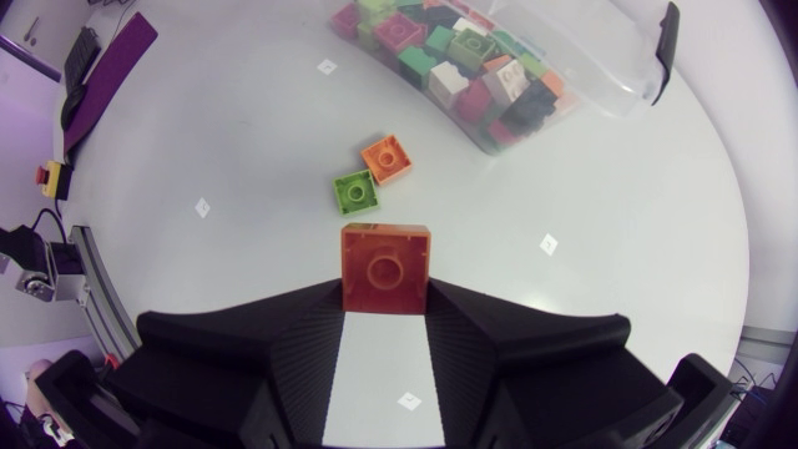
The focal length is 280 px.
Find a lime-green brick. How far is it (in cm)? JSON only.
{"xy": [355, 191], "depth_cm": 23.4}
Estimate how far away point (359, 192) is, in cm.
23.4
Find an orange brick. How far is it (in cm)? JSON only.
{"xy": [388, 159], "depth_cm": 23.6}
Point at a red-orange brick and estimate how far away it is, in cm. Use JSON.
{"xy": [385, 265], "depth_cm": 10.2}
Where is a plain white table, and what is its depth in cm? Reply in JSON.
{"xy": [225, 125], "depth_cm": 26.6}
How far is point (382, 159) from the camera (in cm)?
23.5
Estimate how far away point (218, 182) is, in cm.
25.7
